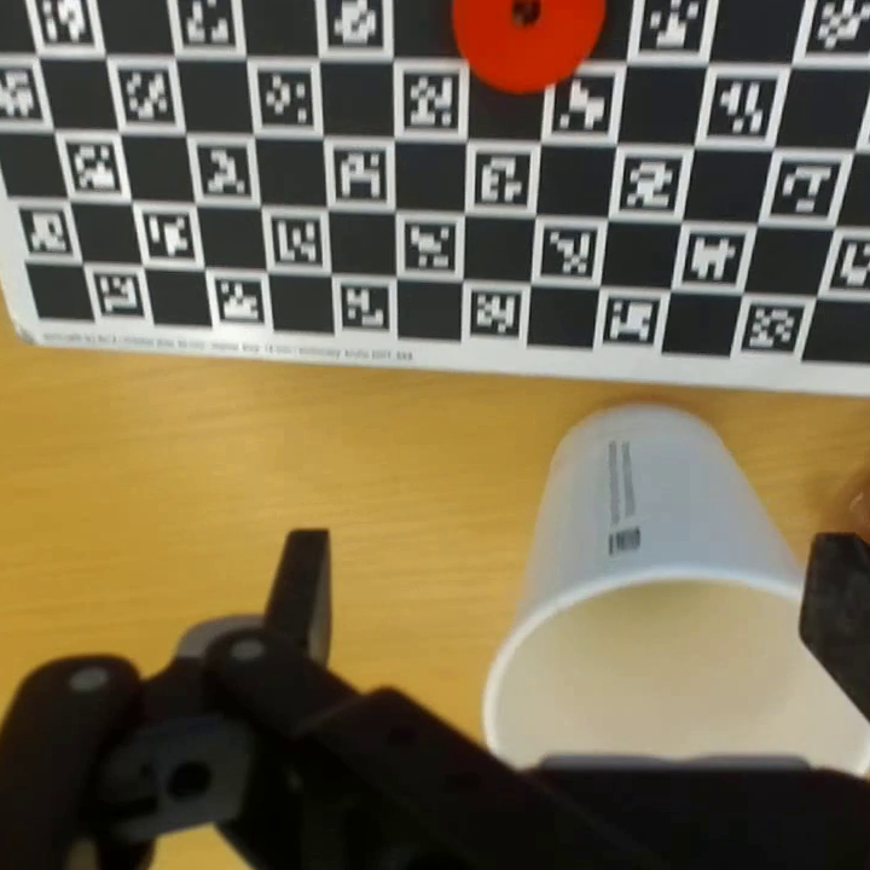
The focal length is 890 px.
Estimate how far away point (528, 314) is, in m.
0.265
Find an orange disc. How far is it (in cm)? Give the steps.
Location: (526, 38)
Opposite edges: (459, 47), (593, 47)
Span in the image = 593 - 459 = 134 px
Physical span ~ 3.2 cm
Depth = focal length * physical span / span in the image = 890 * 3.2 / 134 = 21.3 cm
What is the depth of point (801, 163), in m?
0.231
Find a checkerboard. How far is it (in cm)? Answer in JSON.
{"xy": [735, 215], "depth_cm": 24.1}
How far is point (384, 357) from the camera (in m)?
0.280
